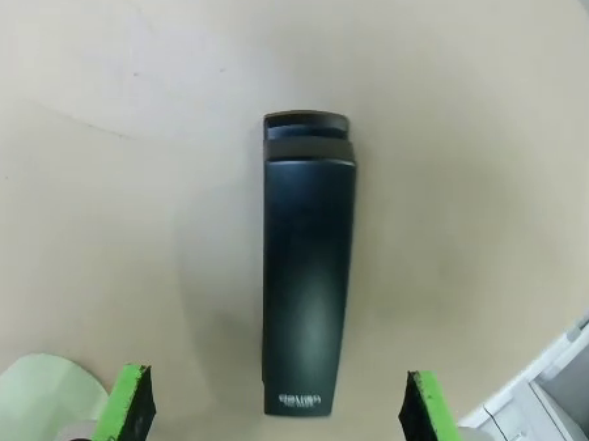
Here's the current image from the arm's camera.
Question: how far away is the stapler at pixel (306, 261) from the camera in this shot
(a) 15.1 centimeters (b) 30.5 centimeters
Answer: (a)

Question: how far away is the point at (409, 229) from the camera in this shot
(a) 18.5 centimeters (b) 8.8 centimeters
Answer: (a)

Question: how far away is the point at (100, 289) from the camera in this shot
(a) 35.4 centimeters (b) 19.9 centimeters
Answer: (b)

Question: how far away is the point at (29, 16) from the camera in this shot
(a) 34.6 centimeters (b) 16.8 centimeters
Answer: (b)

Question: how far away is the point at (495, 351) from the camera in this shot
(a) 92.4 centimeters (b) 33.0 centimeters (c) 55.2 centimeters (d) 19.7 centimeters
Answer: (d)

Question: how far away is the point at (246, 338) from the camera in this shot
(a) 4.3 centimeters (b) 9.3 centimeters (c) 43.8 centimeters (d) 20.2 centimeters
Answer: (d)

